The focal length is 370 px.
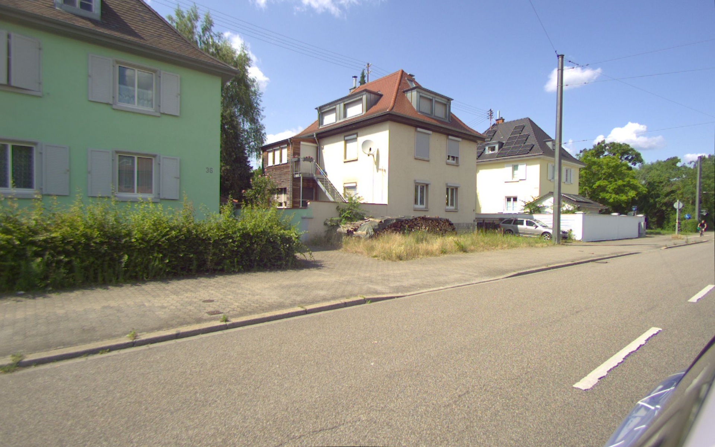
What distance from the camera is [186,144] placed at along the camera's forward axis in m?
13.9

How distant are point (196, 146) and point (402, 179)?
456 inches

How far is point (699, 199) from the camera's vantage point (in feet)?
190

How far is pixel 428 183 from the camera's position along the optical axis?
23244 mm

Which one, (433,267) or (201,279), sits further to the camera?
(433,267)

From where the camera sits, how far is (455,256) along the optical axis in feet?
45.6

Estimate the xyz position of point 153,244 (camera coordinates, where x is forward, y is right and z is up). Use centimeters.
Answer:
(818, -441, -54)

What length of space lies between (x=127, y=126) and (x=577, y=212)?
2673 cm

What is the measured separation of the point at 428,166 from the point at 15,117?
19038 mm

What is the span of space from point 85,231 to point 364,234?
31.2 feet

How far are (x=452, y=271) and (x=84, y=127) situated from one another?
12359 millimetres

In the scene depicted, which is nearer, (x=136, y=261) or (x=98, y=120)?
(x=136, y=261)

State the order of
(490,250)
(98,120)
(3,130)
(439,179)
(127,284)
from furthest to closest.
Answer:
(439,179)
(490,250)
(98,120)
(3,130)
(127,284)

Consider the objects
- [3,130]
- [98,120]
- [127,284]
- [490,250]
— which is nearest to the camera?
[127,284]

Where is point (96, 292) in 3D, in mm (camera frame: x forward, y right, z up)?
(6672, -4624, -1266)

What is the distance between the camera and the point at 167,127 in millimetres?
13510

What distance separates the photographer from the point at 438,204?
78.4 feet

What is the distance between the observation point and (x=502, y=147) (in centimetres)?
3698

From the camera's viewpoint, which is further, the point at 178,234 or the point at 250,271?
the point at 250,271

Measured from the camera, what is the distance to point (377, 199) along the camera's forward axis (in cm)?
2167

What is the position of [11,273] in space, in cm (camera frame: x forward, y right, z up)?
(667, -615, -95)

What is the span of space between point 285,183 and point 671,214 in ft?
218

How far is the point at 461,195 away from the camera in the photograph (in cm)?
2549
